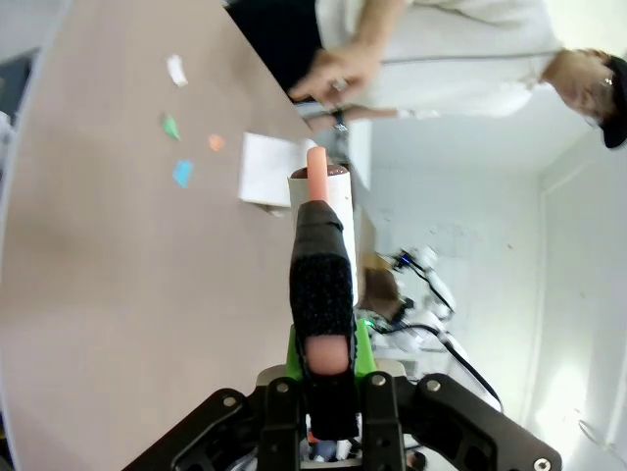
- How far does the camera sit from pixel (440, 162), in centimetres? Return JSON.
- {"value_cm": 411.7}
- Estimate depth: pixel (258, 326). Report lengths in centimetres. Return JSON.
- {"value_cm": 60.2}
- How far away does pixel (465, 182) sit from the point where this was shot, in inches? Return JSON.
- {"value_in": 161.2}
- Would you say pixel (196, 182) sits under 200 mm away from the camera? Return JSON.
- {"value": false}
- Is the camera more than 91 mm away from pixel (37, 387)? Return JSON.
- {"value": true}
